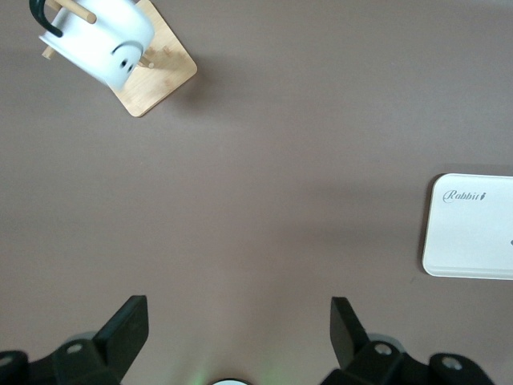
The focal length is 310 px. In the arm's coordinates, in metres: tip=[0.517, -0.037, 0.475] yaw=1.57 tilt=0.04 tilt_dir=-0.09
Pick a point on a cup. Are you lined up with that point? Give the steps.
Cup: pixel (101, 37)
Spot straight below the gripper: (255, 195)
Error right in the picture ≈ -0.150 m
Error up in the picture ≈ 0.208 m
Picture right, in the arm's axes = (cos(yaw), sin(yaw)) = (cos(1.57), sin(1.57)) = (0.001, 1.000)
Picture up, in the arm's axes = (-sin(yaw), cos(yaw)) = (-1.000, 0.001)
Move = error right × picture right + error up × picture up = -0.150 × (0.001, 1.000) + 0.208 × (-1.000, 0.001) = (-0.208, -0.150) m
Goal = tip + move = (0.517, -0.037) + (-0.208, -0.150) = (0.309, -0.187) m
Length of the move = √((-0.208)² + (-0.150)²) = 0.256 m
Lined up (within 0.02 m)? 0.256 ≥ 0.02, so no
